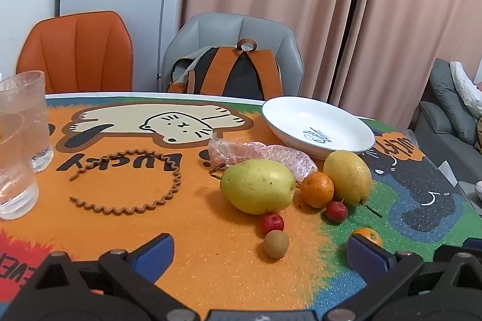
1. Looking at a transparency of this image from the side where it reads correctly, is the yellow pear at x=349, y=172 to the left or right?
Right.
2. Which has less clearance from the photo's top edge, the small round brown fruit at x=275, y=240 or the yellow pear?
The yellow pear.
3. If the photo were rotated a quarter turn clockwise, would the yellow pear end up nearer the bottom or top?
Bottom.
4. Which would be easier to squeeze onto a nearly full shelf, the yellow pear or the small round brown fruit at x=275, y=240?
The small round brown fruit.
